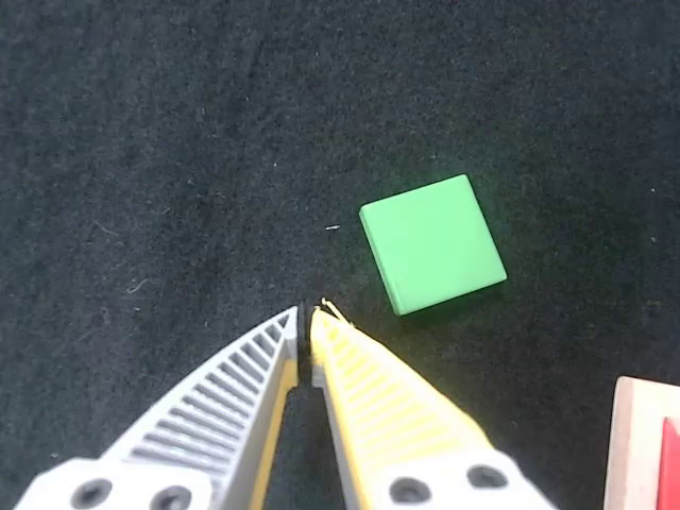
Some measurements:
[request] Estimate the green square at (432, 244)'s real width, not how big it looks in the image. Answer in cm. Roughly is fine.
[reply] Maybe 4 centimetres.
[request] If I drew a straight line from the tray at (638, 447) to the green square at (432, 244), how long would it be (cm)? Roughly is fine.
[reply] Best guess: 8 centimetres.
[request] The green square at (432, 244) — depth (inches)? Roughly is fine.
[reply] 6 inches.
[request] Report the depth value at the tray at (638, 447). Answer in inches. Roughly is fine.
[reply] Its depth is about 6 inches.
